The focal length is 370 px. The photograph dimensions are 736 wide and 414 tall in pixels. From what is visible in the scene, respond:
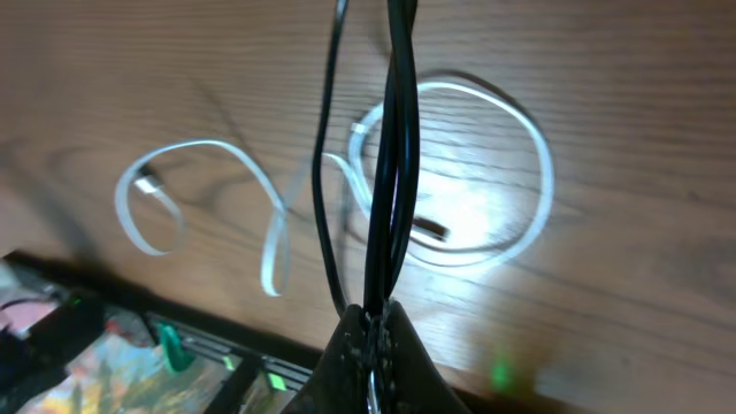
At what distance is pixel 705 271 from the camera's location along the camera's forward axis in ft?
0.62

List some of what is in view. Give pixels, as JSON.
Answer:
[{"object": "white cable", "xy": [546, 182]}, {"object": "black cable", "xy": [397, 151]}]

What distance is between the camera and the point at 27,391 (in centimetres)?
39.3

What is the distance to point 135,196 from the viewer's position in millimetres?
357

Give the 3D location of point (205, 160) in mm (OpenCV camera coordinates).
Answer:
(-125, -35, 292)

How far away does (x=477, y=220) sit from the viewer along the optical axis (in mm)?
226

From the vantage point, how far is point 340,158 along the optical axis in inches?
9.47

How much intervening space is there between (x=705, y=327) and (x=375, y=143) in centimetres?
21.1

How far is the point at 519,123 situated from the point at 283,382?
0.35 meters

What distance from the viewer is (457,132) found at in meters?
0.20

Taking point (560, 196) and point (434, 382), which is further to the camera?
point (560, 196)

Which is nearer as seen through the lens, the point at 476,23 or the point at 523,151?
the point at 476,23

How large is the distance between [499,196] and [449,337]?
0.441 feet

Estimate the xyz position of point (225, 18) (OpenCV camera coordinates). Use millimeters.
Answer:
(-82, -111, 220)

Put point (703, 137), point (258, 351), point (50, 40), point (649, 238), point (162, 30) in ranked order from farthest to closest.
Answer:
point (258, 351), point (50, 40), point (162, 30), point (649, 238), point (703, 137)

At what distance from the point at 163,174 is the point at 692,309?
1.256 feet

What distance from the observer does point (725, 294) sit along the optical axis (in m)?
0.19

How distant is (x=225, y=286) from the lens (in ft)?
1.25
